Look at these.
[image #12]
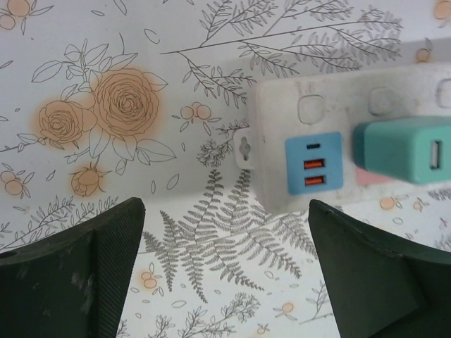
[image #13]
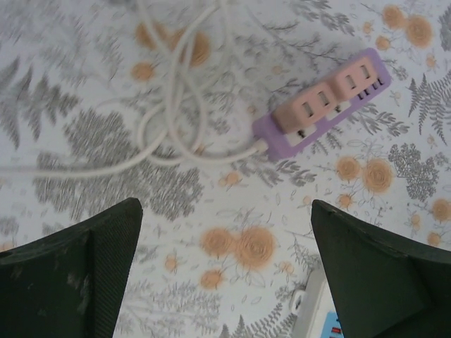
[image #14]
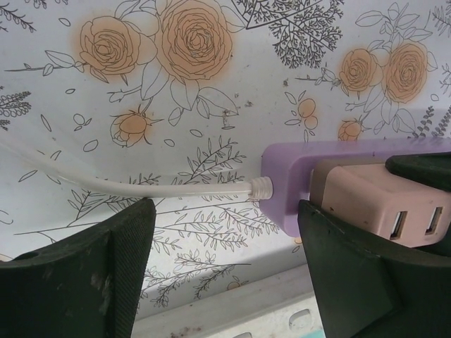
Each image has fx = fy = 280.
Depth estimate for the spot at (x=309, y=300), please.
About 17.6 cm.
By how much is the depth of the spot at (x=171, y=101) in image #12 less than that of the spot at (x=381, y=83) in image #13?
12.7 cm.
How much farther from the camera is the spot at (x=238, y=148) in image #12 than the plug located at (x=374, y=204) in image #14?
8.0 cm.
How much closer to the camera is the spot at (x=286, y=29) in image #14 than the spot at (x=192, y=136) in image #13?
12.9 cm.
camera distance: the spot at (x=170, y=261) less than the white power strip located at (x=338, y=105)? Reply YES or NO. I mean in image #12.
NO.
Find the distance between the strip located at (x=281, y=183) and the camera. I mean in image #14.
About 14.9 cm.
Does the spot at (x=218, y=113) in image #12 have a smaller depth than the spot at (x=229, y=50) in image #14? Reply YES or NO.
NO.
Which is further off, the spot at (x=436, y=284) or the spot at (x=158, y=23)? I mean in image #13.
The spot at (x=158, y=23).
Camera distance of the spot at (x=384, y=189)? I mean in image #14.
About 10.5 cm.
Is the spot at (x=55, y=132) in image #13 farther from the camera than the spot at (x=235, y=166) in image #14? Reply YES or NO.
YES.
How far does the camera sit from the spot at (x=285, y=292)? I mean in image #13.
About 30.3 cm.
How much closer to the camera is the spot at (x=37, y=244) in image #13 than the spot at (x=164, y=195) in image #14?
7.5 cm.
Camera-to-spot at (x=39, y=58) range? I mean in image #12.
About 16.2 cm.
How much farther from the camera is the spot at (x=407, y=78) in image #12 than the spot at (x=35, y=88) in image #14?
2.9 cm.
